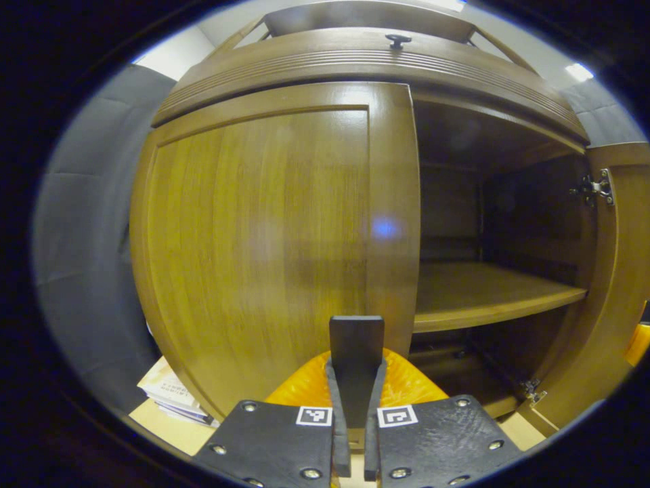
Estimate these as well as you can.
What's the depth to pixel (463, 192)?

480 millimetres

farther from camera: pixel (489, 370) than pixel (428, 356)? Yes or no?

no

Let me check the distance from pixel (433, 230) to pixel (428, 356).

400 millimetres

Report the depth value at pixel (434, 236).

505 millimetres

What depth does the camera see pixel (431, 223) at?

502 millimetres

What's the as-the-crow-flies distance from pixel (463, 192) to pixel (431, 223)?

141 millimetres

